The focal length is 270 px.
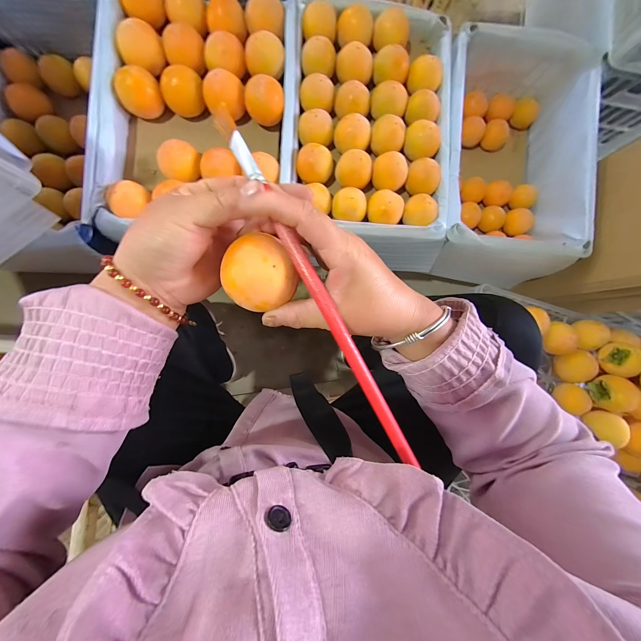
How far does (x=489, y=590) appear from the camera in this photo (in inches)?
4.24

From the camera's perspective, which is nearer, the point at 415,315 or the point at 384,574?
the point at 384,574

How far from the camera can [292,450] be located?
10.00 inches

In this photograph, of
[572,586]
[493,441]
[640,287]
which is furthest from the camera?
[640,287]

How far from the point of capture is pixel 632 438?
1.693 feet

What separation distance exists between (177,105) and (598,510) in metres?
0.699

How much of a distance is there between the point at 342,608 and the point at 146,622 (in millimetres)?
78

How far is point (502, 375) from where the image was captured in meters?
0.207

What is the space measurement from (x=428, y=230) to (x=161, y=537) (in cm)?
51.2

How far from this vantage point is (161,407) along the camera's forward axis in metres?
0.316

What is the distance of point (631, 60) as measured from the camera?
52.7cm

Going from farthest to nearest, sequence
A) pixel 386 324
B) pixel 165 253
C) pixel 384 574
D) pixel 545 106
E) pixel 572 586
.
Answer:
pixel 545 106, pixel 386 324, pixel 165 253, pixel 384 574, pixel 572 586

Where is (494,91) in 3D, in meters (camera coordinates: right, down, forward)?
(0.408, -0.539, 0.636)

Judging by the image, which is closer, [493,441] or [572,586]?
[572,586]

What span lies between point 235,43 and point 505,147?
0.658m

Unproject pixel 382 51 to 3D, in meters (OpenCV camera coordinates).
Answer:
(0.110, -0.476, 0.478)

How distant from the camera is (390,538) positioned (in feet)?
0.420

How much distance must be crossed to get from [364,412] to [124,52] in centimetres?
69.2

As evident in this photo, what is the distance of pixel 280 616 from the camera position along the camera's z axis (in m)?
0.100

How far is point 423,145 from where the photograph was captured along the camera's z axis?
483mm

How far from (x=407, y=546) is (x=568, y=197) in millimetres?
734

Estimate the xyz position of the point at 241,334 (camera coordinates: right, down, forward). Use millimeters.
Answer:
(-200, 35, 687)

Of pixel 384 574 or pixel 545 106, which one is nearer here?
pixel 384 574
